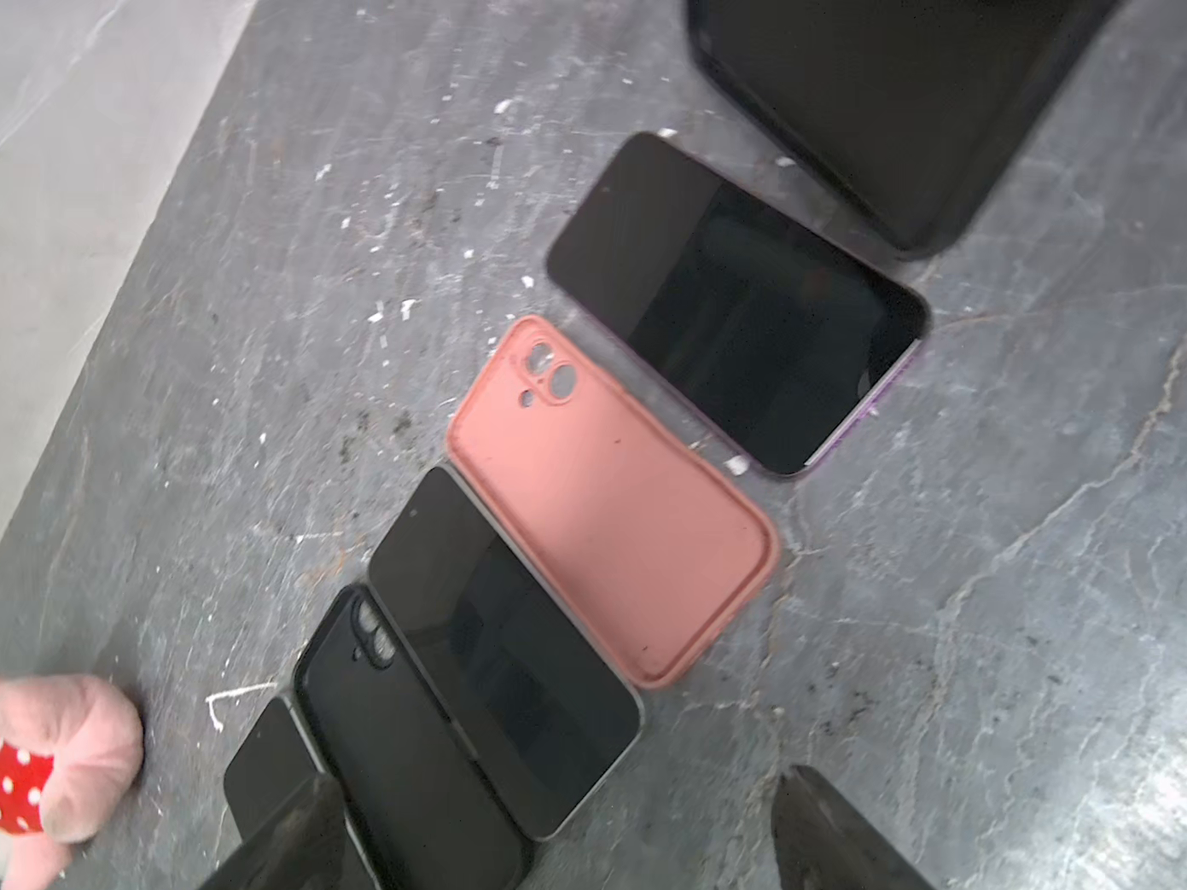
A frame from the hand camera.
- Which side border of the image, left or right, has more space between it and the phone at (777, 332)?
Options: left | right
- left
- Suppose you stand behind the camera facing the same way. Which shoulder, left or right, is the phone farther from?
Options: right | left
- left
